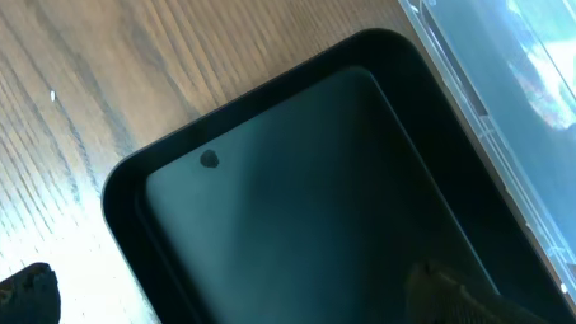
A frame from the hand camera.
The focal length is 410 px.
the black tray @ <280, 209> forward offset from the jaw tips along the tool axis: 13.7 cm.
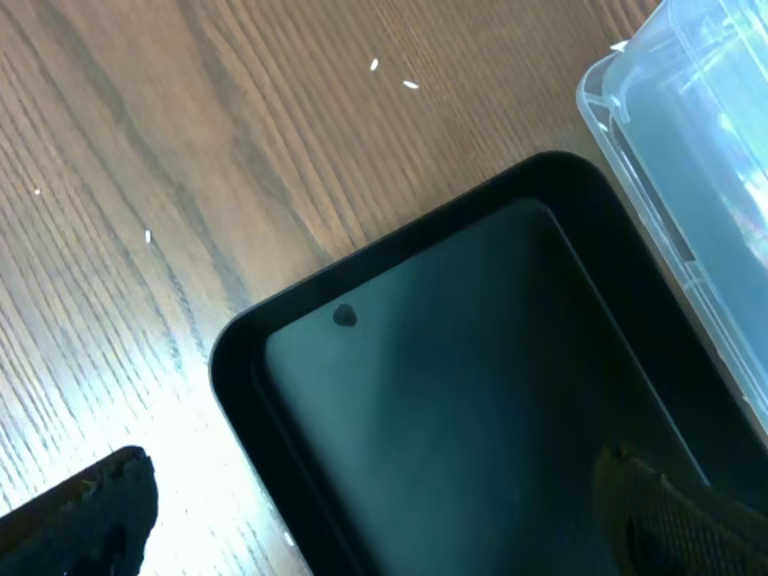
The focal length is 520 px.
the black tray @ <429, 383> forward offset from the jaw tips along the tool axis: 13.6 cm.
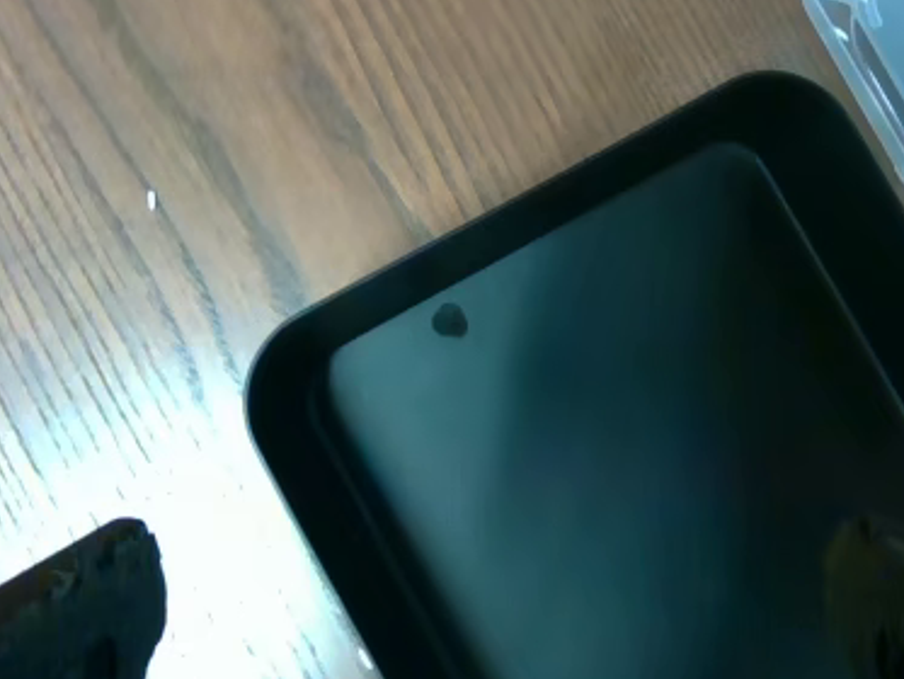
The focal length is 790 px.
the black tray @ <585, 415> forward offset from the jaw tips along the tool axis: 13.7 cm.
